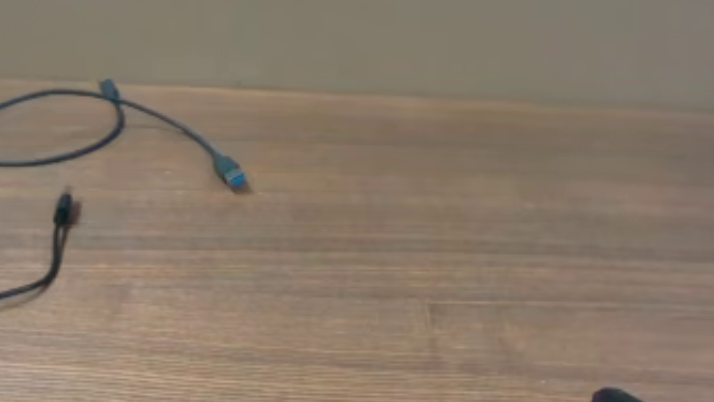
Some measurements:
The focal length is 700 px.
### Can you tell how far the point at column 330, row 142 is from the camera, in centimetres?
54.0 cm

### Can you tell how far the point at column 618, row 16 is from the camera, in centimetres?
60.5 cm

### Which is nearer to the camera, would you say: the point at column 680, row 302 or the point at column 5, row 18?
the point at column 680, row 302

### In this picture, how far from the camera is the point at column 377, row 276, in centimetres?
40.5 cm

